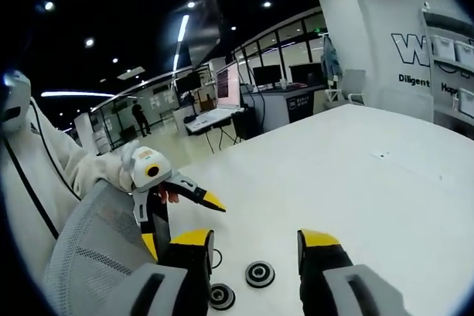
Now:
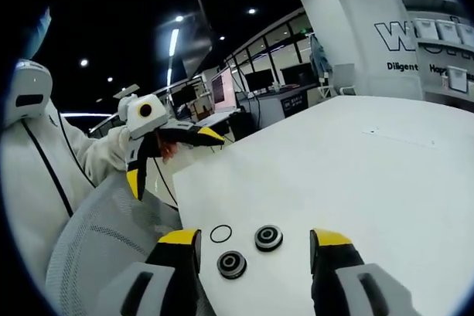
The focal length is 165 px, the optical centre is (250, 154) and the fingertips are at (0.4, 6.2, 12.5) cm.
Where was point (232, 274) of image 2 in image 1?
[220, 307]
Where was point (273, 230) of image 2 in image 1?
[265, 268]
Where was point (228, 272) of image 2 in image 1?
[216, 305]
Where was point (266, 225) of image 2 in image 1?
[258, 261]
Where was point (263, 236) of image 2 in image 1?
[254, 274]
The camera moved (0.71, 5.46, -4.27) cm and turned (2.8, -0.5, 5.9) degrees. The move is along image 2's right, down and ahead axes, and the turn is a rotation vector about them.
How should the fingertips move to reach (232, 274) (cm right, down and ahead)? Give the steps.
In image 1: (220, 307)
Lens distortion: too large to triangulate
Depth by eye ~ 17.9 cm
Right of the camera ~ -2.4 cm
Down from the camera ~ 16.3 cm
From the fingertips = (right, down, depth) - fingertips = (-2.4, 16.3, 17.9) - (0.4, 6.2, 12.5) = (-2.8, 10.1, 5.4) cm
Would the fingertips close on that exact spot? no
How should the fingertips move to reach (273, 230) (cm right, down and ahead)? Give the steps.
In image 1: (265, 268)
Lens distortion: too large to triangulate
Depth by eye ~ 22.9 cm
Right of the camera ~ 3.4 cm
Down from the camera ~ 11.5 cm
From the fingertips = (right, down, depth) - fingertips = (3.4, 11.5, 22.9) - (0.4, 6.2, 12.5) = (3.0, 5.3, 10.4) cm
Would the fingertips close on that exact spot? no
